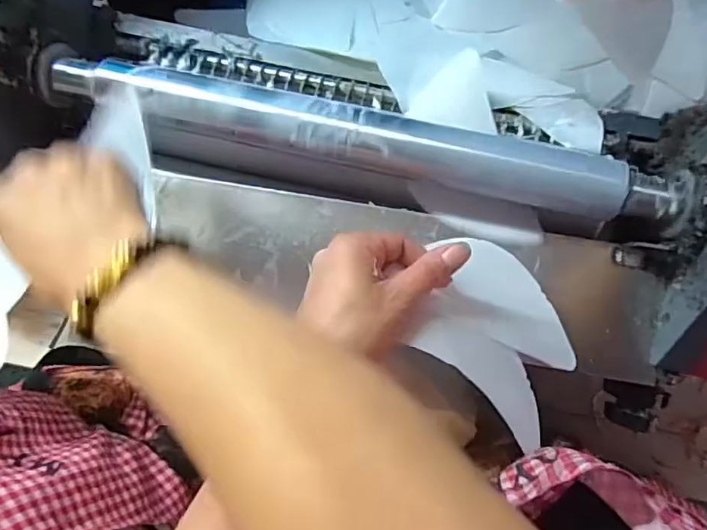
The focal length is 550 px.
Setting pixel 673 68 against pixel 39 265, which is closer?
pixel 39 265

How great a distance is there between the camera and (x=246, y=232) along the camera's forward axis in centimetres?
42.9

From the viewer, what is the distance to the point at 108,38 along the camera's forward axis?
47.7cm

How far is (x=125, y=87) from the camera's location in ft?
1.255

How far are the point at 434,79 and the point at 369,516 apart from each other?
0.356 metres

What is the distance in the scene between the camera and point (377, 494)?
0.511 feet

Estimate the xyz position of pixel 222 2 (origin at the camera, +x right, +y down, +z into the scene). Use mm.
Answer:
(-138, -278, 570)

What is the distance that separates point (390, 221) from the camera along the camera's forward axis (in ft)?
1.354

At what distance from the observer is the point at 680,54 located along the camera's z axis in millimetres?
537

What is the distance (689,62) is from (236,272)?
49.0cm

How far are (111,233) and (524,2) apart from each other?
457 mm

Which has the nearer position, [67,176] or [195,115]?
[67,176]

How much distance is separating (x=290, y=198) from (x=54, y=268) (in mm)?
195

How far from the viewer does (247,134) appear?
38.7cm

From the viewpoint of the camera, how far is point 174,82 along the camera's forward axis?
0.388m

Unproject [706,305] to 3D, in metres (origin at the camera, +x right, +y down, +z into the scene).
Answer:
(0.226, 0.026, 0.347)

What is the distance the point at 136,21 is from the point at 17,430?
0.354 metres

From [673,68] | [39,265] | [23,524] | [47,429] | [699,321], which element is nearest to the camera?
[39,265]

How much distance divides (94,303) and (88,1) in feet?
1.136

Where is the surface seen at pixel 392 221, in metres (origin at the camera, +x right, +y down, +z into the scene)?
(0.030, -0.033, 0.413)

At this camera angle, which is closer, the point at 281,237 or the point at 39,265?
the point at 39,265

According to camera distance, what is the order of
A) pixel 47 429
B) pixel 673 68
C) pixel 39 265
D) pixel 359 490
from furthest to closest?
pixel 673 68, pixel 47 429, pixel 39 265, pixel 359 490

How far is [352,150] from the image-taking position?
0.380 meters
